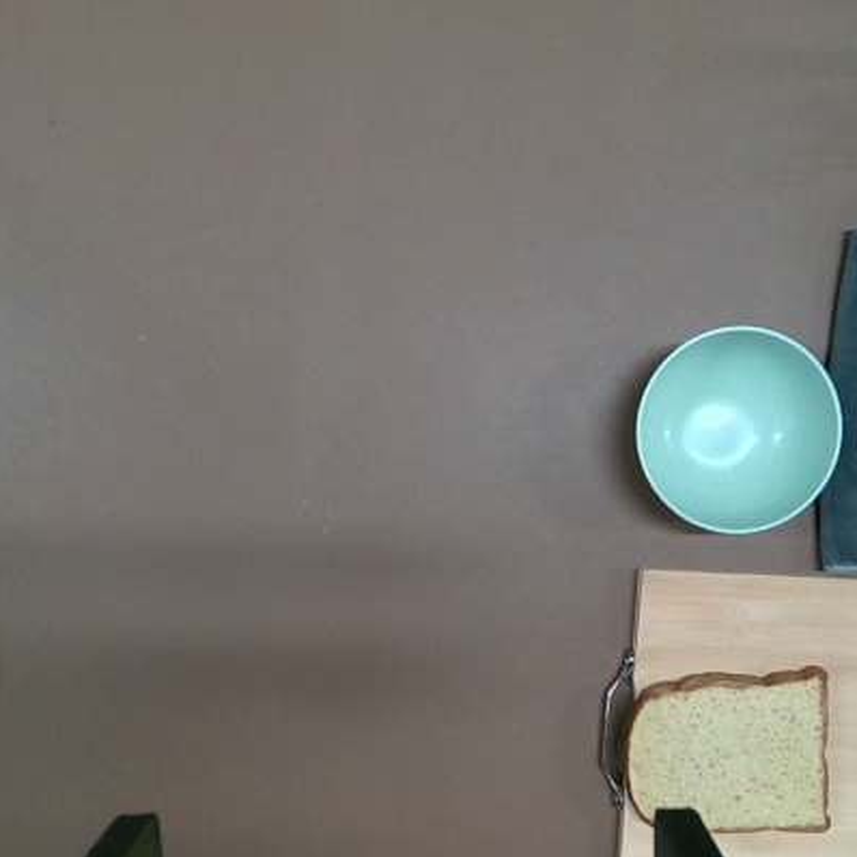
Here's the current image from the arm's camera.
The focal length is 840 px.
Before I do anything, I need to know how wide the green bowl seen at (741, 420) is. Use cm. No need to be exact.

13 centimetres

